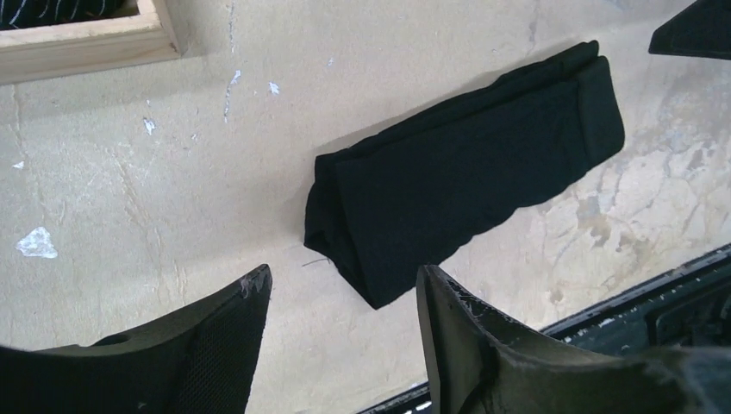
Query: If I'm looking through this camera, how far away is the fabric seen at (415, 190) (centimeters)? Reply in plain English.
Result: The camera's distance to the fabric seen at (415, 190) comes out to 23.5 centimetres.
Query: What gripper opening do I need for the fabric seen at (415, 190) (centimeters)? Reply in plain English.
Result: The fabric seen at (415, 190) measures 9.4 centimetres across.
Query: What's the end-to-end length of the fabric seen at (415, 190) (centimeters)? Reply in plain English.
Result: At full length, the fabric seen at (415, 190) measures close to 24.0 centimetres.
